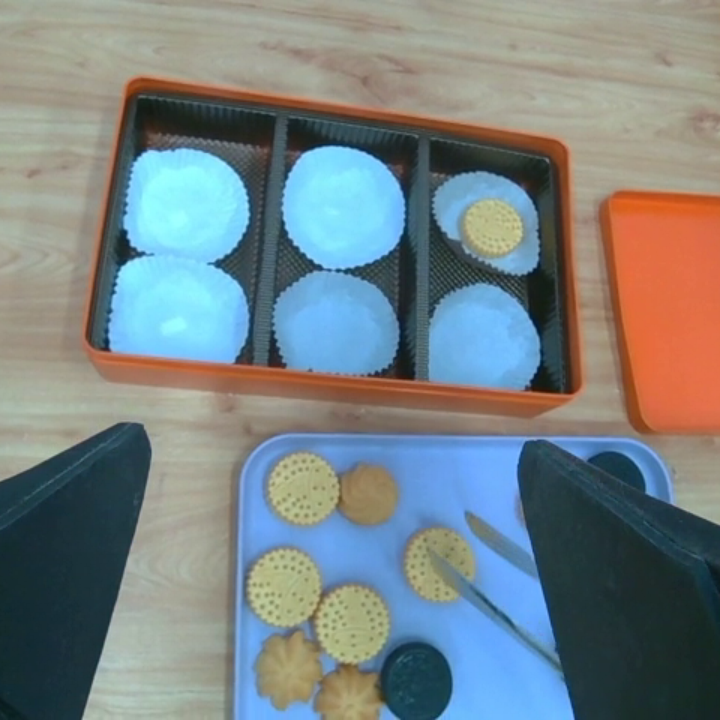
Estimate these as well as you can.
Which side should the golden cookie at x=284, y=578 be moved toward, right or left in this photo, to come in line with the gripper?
right
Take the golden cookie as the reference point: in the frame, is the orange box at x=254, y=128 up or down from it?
up
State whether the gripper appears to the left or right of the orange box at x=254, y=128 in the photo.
right
